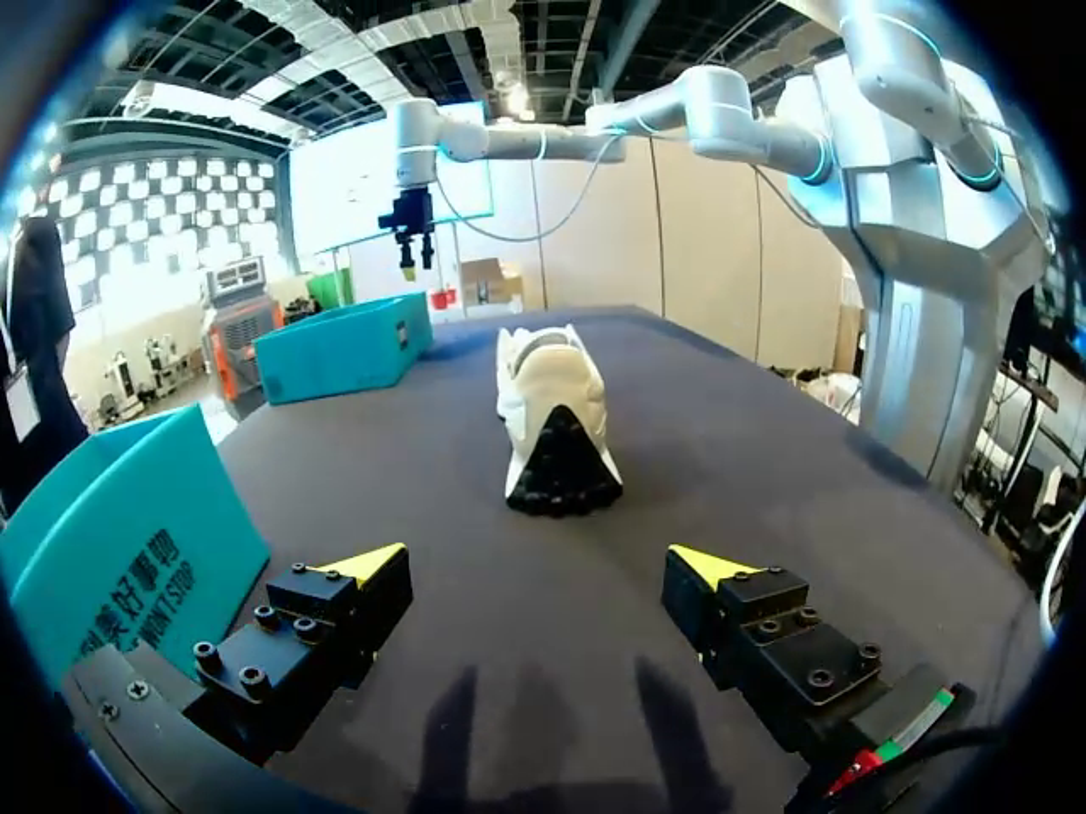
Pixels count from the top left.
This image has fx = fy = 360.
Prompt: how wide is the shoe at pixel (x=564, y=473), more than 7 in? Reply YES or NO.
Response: NO

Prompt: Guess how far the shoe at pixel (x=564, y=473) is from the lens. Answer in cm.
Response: 25.5 cm

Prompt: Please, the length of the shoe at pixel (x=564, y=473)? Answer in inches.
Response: 6.0 in

